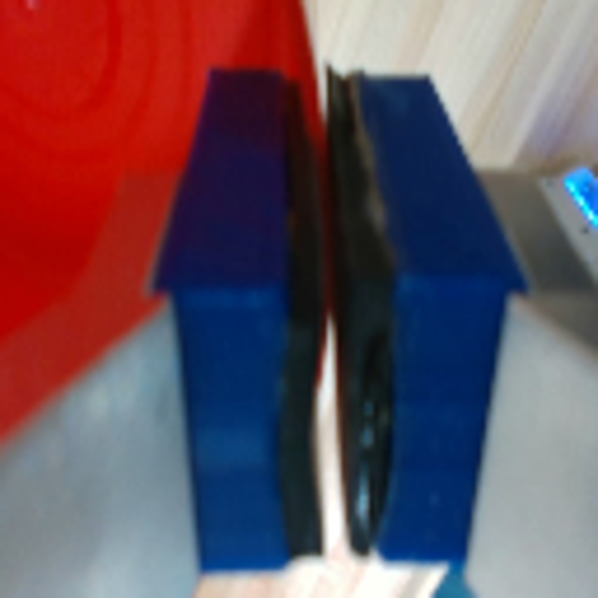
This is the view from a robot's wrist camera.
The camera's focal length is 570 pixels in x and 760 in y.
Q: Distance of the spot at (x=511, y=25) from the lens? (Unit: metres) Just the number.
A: 0.578
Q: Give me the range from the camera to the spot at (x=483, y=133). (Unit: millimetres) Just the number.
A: 617
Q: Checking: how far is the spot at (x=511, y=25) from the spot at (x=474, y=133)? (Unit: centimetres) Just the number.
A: 8.5
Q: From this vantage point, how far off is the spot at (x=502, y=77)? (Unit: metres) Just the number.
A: 0.595
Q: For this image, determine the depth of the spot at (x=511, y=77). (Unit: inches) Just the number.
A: 23.4
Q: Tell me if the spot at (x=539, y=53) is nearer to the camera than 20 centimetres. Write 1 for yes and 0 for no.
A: 0
